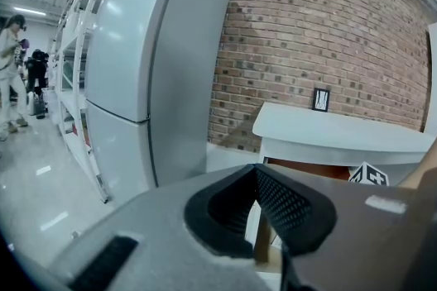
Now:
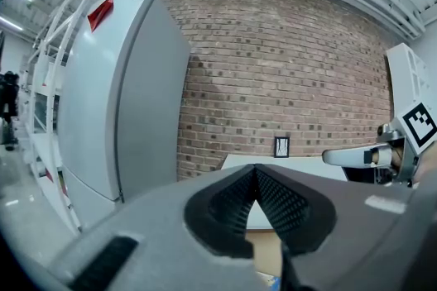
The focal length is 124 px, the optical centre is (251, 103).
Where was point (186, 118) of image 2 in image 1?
[223, 63]
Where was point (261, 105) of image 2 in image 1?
[303, 53]
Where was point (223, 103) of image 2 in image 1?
[262, 48]
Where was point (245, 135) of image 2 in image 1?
[284, 83]
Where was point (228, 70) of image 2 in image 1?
[268, 16]
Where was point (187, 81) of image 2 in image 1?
[225, 26]
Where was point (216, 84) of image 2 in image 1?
[256, 29]
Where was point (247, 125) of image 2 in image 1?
[287, 72]
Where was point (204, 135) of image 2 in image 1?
[240, 80]
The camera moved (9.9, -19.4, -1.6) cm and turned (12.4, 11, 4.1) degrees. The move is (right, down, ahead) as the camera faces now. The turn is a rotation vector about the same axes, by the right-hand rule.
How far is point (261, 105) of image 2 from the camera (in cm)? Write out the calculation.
Match in image 1: (303, 53)
Lens distortion: too large to triangulate
Estimated depth ≈ 90.1 cm
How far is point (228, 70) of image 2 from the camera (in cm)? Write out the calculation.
Match in image 1: (268, 16)
Lens distortion: too large to triangulate
Estimated depth ≈ 90.7 cm
